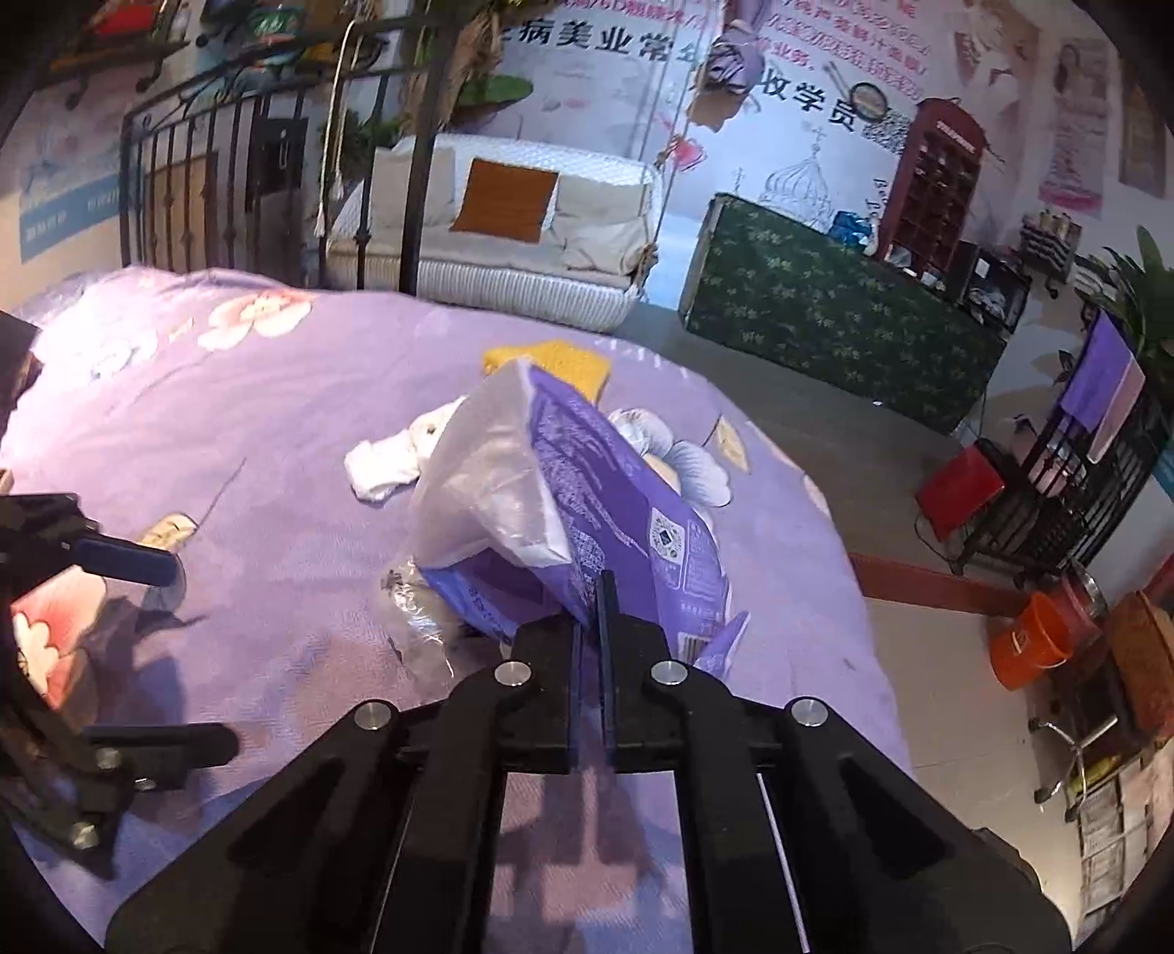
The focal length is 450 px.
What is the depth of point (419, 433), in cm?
29.2
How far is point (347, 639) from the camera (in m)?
0.19
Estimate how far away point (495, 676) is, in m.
0.08
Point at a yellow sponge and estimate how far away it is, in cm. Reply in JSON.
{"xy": [585, 369], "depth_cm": 37.6}
